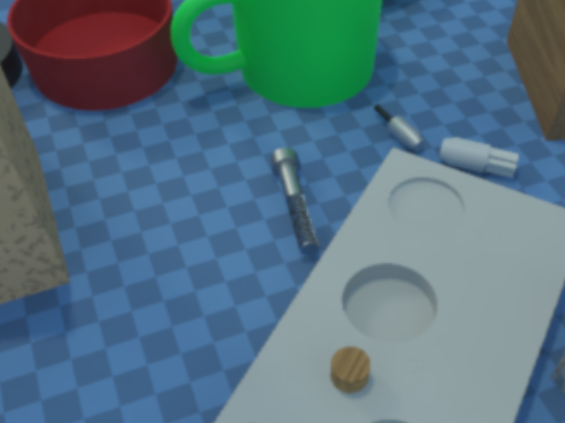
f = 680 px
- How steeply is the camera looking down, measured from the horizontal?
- Approximately 48 deg.
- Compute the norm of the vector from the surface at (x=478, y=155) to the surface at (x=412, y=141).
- Approximately 0.036 meters.
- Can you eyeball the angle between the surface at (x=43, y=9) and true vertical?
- Approximately 3 deg.
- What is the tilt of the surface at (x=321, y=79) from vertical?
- Approximately 2 deg.
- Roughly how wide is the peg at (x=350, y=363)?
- Approximately 0.015 meters.
